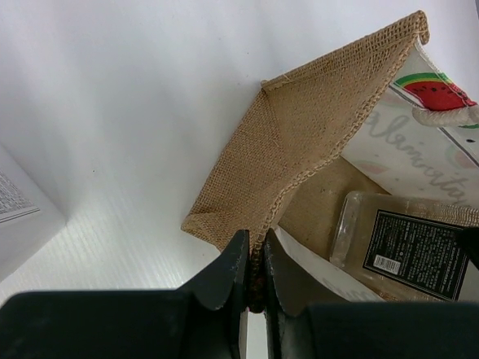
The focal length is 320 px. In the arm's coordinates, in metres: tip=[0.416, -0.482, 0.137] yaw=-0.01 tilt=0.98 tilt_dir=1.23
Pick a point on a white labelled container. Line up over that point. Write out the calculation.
White labelled container: pixel (12, 199)
Spot straight below the gripper: (205, 227)
Gap right in the picture ≈ -0.101 m
Gap up in the picture ≈ 0.018 m
Picture right, in the arm's axes = (cos(yaw), sin(yaw)) = (cos(-0.01), sin(-0.01)) = (1.000, -0.010)
Picture up, in the arm's axes = (-sin(yaw), cos(yaw)) = (0.010, 1.000)
Move = gap right * picture right + gap up * picture up = -0.101 * (1.000, -0.010) + 0.018 * (0.010, 1.000) = (-0.101, 0.019) m
Target = tip + move = (0.416, -0.482) + (-0.101, 0.019) = (0.315, -0.463) m
Length of the move = sqrt((-0.101)^2 + 0.019^2) = 0.103 m
Already lined up (within 0.02 m)? 0.103 >= 0.02, so no
